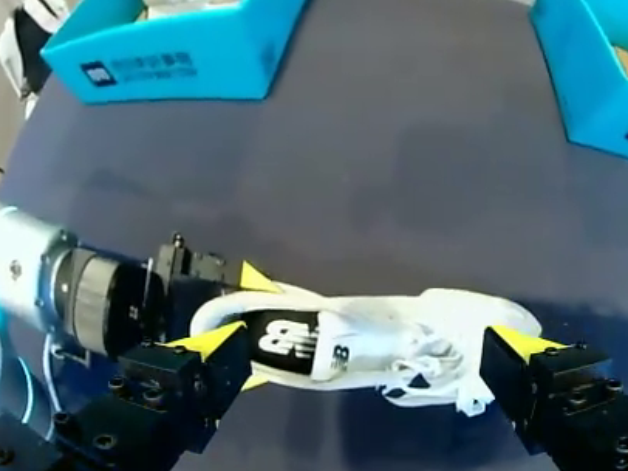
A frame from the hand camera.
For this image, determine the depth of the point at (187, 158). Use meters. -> 0.374m
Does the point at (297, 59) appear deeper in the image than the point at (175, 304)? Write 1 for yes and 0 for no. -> 1
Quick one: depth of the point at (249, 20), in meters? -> 0.278m
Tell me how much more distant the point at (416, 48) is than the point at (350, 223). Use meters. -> 0.056m
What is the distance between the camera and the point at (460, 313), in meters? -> 0.222m
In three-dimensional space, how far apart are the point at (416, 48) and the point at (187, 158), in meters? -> 0.341m
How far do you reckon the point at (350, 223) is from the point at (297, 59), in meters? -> 0.245m
